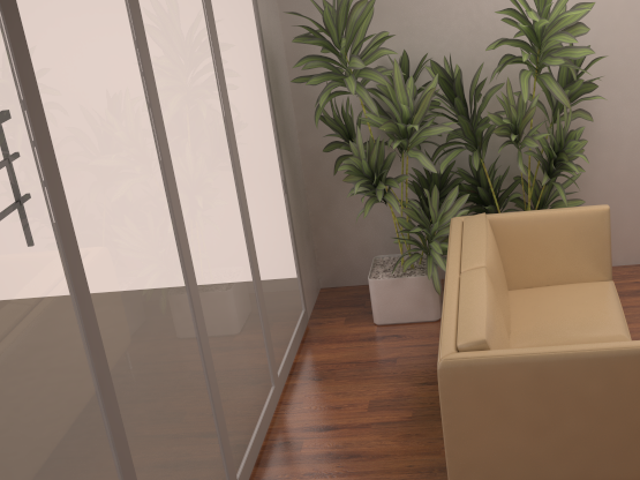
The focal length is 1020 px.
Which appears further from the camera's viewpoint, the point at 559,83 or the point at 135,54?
the point at 559,83

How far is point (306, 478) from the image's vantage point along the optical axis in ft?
15.7

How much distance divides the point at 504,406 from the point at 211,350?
1.30m

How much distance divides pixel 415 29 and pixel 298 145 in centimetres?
106

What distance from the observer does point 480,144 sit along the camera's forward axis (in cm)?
603

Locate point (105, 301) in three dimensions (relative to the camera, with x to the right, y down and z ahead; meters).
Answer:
(-0.70, 0.20, 3.35)

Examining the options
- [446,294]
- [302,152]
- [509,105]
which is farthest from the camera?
[302,152]

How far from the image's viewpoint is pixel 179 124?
4288mm

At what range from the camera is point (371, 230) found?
6.86 meters

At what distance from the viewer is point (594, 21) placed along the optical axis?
6.19m

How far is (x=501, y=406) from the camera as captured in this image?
3.99 metres

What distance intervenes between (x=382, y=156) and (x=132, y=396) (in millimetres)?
2866

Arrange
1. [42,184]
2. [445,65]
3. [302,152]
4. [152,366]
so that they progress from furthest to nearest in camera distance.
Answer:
1. [302,152]
2. [445,65]
3. [152,366]
4. [42,184]

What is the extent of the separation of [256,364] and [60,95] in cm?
229

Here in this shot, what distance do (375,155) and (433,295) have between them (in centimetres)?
96

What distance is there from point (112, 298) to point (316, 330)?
3075 millimetres

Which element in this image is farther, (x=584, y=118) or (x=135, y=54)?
(x=584, y=118)

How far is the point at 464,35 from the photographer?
250 inches

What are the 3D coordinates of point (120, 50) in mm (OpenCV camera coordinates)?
(-701, -666, 3710)

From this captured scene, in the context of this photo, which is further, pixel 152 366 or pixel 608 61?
pixel 608 61

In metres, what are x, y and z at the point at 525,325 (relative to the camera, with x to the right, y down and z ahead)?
(1.04, 0.43, 5.07)

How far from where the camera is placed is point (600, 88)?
632 centimetres

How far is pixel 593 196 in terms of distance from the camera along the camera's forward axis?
21.5 feet
